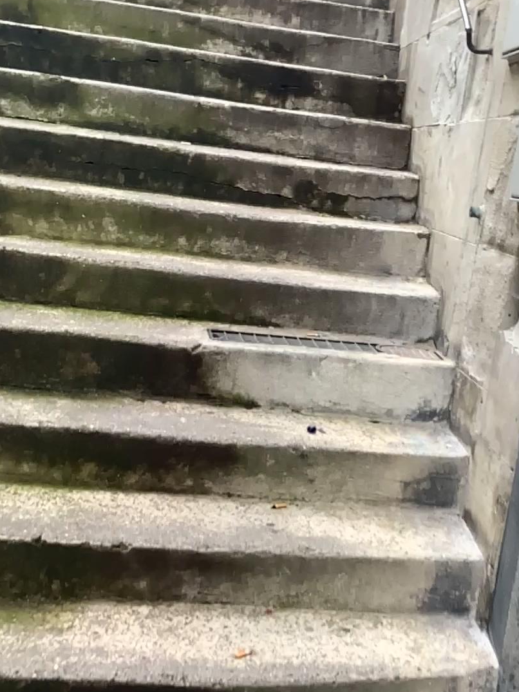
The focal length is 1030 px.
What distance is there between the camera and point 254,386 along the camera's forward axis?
280 centimetres

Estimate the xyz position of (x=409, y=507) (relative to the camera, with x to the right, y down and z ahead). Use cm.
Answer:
(38, 41, 256)

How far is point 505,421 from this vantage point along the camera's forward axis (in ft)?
8.55

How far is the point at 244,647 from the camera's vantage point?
2112 mm

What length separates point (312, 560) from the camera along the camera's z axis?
2.37 meters

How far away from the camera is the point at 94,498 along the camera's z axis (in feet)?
7.85

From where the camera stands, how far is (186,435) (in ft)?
8.49

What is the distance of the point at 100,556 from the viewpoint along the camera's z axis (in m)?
2.29

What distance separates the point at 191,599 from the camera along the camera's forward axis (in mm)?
2266

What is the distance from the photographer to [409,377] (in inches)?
113
